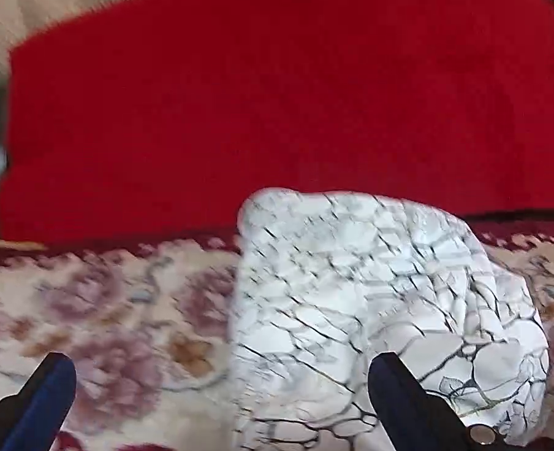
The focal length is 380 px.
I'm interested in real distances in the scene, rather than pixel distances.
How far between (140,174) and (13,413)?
1.993 ft

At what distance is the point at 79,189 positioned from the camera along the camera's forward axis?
0.64 metres

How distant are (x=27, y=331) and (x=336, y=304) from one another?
38.7 centimetres

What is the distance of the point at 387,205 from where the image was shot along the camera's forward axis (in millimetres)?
371

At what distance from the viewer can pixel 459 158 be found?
1.909 feet

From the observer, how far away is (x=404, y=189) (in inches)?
23.19

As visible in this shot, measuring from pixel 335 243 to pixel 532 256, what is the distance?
1.082 ft

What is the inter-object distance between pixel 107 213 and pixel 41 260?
148mm

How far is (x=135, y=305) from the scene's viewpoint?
1.367ft

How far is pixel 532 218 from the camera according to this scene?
55.6 centimetres

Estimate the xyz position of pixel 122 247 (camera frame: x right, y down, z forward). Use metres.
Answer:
(-0.247, 0.034, 0.565)

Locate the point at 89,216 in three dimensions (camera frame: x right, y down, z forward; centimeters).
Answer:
(-34.0, -2.0, 62.6)

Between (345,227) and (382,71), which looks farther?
(382,71)

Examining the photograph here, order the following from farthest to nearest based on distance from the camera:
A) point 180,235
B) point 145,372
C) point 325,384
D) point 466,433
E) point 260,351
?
point 180,235, point 145,372, point 260,351, point 325,384, point 466,433

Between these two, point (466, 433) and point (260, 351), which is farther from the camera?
point (260, 351)

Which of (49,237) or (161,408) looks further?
(49,237)

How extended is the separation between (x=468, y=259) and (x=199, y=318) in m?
0.28

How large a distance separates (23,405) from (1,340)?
1.426 feet

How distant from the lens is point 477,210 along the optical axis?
1.864ft

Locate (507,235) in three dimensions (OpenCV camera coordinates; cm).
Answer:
(35.5, 1.0, 49.7)

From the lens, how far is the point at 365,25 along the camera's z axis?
0.62m

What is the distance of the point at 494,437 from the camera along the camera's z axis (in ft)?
0.22

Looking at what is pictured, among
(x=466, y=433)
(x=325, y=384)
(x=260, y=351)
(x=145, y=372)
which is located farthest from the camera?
(x=145, y=372)
